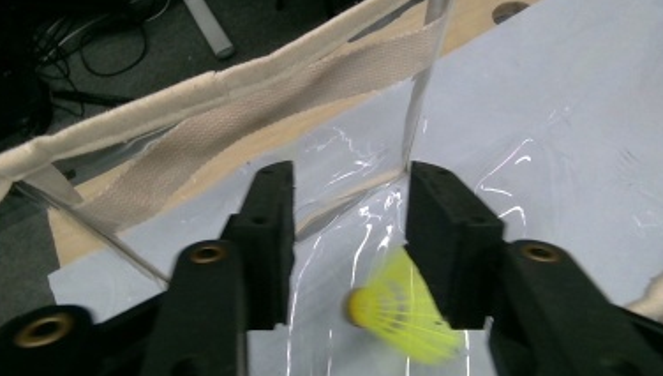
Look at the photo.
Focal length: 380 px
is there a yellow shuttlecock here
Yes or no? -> yes
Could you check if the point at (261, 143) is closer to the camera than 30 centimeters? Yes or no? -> no
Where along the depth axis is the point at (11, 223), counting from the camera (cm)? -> 113 centimeters
